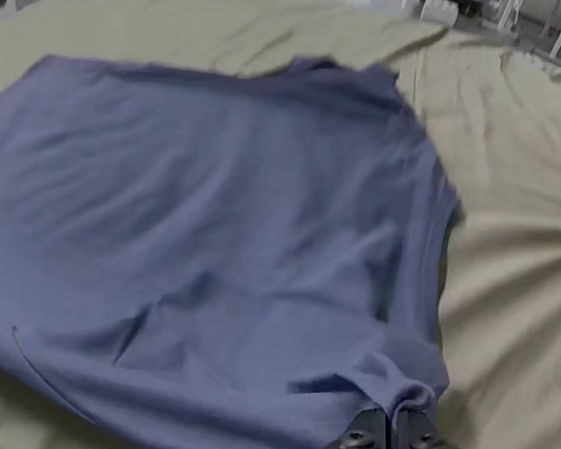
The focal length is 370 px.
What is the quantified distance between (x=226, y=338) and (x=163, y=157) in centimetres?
20.7

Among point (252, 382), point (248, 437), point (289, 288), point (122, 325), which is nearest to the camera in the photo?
point (248, 437)

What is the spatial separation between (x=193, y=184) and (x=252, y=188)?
5.5cm

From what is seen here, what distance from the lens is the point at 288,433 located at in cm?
16.8

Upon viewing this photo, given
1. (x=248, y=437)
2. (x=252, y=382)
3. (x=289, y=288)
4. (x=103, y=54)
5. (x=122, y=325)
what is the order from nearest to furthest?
(x=248, y=437) → (x=252, y=382) → (x=122, y=325) → (x=289, y=288) → (x=103, y=54)

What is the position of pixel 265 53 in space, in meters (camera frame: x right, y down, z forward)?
(-0.039, -0.276, 0.568)

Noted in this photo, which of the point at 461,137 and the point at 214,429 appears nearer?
the point at 214,429

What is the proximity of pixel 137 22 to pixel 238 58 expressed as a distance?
33.6 centimetres

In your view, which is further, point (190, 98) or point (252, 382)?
point (190, 98)

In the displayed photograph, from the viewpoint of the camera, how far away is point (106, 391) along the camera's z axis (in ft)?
0.609

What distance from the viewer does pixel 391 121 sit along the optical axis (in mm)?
420

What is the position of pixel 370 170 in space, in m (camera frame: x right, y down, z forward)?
(0.089, -0.055, 0.359)

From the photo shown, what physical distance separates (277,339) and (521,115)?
0.542 m

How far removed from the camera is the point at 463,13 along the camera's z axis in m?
3.081

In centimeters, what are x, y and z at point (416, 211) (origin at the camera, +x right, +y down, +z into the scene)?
(12.3, -1.3, 31.8)

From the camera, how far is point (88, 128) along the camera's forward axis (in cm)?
40.4

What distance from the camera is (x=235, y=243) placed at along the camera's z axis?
0.963ft

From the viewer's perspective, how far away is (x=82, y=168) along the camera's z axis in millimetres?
355

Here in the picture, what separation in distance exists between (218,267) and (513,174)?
13.96 inches

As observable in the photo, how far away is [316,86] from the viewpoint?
441 mm

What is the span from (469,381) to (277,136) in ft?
0.988

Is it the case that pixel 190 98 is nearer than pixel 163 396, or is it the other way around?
pixel 163 396

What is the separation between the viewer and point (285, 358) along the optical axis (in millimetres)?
217
